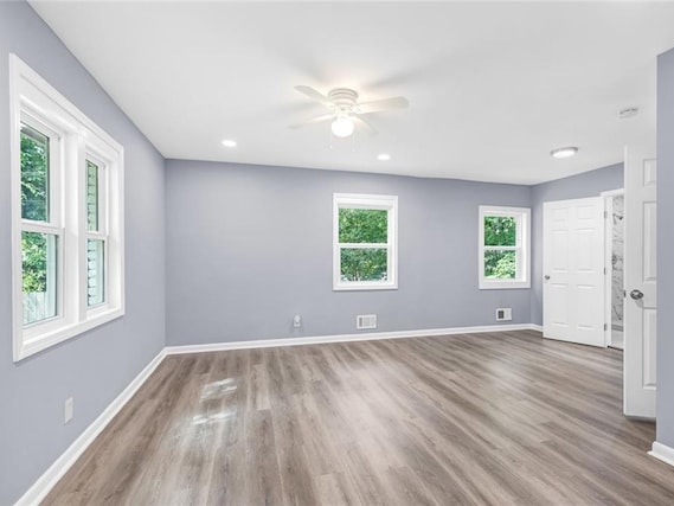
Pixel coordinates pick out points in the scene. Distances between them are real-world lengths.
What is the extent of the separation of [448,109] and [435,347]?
122 inches

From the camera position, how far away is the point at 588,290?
4.56 meters

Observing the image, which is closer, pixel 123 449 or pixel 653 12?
pixel 653 12

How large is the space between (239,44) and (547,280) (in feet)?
17.5

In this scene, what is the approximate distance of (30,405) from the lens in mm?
1690

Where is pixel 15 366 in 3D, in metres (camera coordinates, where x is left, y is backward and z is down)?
(1.51, -1.59, 0.53)

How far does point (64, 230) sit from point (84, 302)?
487 mm

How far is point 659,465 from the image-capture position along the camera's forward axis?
6.11ft

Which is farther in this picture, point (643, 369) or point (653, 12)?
point (643, 369)

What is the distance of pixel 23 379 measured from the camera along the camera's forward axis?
1643 millimetres

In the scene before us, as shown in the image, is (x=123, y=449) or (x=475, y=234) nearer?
(x=123, y=449)

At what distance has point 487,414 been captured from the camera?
2545 millimetres

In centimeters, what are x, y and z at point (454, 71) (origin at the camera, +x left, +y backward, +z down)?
(-82, -221, -126)

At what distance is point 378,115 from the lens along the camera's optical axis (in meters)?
2.98

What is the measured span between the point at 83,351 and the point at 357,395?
210 centimetres

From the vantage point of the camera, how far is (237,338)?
4.50m

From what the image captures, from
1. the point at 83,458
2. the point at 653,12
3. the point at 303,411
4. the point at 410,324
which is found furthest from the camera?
the point at 410,324

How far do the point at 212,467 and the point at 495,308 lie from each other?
4.99 meters

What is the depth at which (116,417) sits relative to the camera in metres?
2.58

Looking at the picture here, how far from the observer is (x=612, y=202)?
15.8ft

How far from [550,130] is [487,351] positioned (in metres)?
2.78

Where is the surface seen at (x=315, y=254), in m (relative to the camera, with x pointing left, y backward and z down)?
(0.30, -4.78, 0.02)

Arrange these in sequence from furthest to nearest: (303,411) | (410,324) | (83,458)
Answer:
(410,324) > (303,411) > (83,458)
